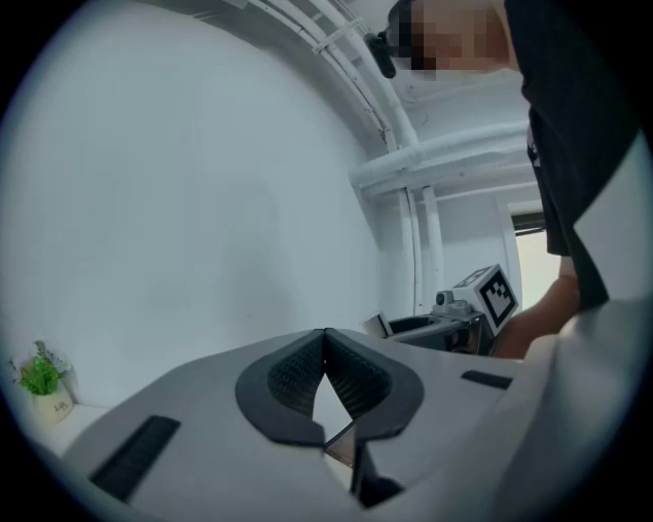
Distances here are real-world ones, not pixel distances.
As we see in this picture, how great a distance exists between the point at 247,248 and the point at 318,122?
0.948 metres

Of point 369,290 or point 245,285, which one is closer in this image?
point 245,285

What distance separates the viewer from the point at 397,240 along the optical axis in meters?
1.251

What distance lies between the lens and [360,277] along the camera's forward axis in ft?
3.389

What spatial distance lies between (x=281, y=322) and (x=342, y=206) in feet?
2.461

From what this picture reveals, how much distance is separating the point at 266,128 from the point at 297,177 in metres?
0.269

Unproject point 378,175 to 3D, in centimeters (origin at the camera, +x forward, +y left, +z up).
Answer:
(93.9, -35.5, 58.1)

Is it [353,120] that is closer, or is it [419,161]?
[419,161]

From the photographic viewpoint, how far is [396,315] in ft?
3.788

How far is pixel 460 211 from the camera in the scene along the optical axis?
950mm

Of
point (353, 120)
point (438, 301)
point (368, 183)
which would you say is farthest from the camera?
point (353, 120)

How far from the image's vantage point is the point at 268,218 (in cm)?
55.9

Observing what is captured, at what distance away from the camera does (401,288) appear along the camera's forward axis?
1.170 metres

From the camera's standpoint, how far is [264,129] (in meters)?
0.535

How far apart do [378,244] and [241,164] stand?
3.808 ft

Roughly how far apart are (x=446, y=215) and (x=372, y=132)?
120.3cm

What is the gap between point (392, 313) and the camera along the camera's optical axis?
1174mm

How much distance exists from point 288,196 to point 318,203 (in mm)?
187

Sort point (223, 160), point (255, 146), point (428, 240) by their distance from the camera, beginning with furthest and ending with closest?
point (428, 240) > point (255, 146) > point (223, 160)

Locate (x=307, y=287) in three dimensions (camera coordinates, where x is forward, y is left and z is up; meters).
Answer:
(0.683, 0.083, -0.118)

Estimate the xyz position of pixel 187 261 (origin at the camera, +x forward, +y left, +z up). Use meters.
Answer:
(0.347, 0.386, -0.002)

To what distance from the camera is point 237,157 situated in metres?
0.456
